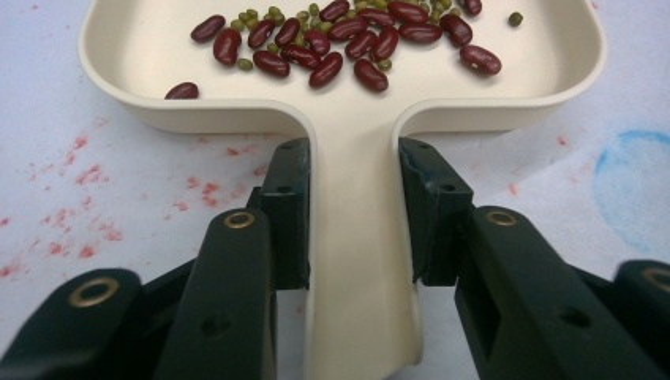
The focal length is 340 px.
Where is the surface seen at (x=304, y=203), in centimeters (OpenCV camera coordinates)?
(-0.6, 0.2, 6.4)

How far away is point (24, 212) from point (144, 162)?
0.041 m

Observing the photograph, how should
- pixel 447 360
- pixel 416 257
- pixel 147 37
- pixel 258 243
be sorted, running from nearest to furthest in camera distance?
pixel 258 243, pixel 416 257, pixel 447 360, pixel 147 37

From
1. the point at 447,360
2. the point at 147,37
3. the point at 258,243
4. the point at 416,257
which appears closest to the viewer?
the point at 258,243

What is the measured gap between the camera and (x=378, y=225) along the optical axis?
9.6 centimetres

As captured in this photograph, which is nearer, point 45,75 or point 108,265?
point 108,265

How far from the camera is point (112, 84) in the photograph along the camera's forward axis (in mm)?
103

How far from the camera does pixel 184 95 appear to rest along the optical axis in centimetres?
11.0

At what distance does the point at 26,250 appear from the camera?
11.0 cm

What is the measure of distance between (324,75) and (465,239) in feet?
0.241

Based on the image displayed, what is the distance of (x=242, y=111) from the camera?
9.3cm

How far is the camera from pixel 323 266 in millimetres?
94

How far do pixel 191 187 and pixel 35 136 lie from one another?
0.205ft

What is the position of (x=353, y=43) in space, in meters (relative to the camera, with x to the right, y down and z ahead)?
(0.006, -0.052, 0.121)

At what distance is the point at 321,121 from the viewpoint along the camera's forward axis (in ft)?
0.358

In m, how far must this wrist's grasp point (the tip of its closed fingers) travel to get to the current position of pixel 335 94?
0.029

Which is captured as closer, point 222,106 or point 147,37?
point 222,106

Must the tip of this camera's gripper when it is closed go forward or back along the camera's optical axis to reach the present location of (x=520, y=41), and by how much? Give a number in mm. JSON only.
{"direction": "forward", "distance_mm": 21}

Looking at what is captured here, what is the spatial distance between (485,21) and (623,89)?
6.2 cm

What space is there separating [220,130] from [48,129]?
0.072 m

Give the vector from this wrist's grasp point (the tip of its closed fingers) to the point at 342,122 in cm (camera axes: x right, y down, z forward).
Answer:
(-0.3, -1.7, 0.1)

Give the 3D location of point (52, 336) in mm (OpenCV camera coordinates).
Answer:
(-30, 15, 36)

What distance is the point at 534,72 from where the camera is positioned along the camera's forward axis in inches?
4.76

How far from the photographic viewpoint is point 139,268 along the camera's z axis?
109mm

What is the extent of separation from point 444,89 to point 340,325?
3.34 inches

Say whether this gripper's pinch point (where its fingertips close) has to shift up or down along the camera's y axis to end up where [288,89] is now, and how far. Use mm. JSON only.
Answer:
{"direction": "up", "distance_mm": 29}

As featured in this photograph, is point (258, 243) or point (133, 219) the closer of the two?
point (258, 243)
